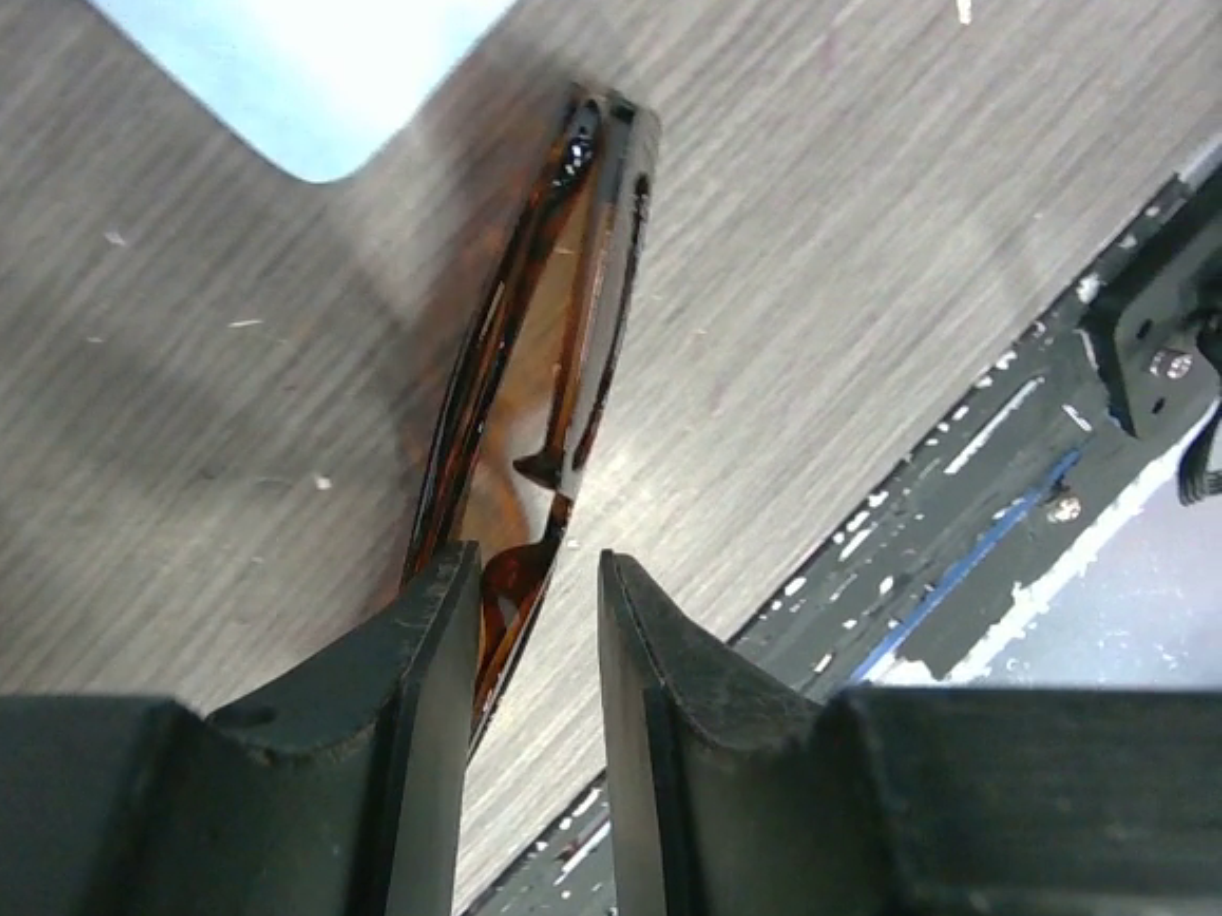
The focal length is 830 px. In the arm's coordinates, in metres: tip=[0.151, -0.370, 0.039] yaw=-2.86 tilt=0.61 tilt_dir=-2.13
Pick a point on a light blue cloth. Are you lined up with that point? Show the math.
Light blue cloth: pixel (315, 55)
Spot straight below the gripper: (522, 545)
Gap right in the picture ≈ -0.025 m
Gap up in the picture ≈ 0.081 m
Picture right, in the arm's axes = (cos(yaw), sin(yaw)) = (cos(-2.86), sin(-2.86)) = (-0.961, -0.278)
Picture up, in the arm's axes = (-sin(yaw), cos(yaw)) = (0.278, -0.961)
Move = gap right · picture right + gap up · picture up = -0.025 · (-0.961, -0.278) + 0.081 · (0.278, -0.961) = (0.047, -0.071) m
Goal = tip + move = (0.151, -0.370) + (0.047, -0.071) = (0.198, -0.441) m
Length of the move = √(0.047² + (-0.071)²) = 0.085 m
Lined up (within 0.02 m)? 0.085 ≥ 0.02, so no
